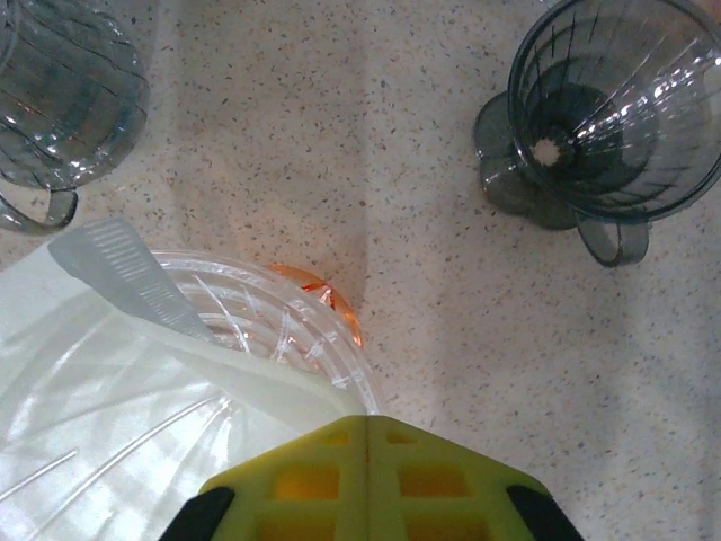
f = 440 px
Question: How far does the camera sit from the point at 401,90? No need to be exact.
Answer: Estimated at 11 inches.

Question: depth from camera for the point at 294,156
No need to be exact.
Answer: Looks like 11 inches.

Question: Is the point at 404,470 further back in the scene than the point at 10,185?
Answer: no

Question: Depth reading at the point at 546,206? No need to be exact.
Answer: Looks like 10 inches.

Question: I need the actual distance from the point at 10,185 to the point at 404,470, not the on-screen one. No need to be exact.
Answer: Around 12 inches, point to point.

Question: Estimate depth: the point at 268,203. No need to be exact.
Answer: It's roughly 11 inches from the lens.

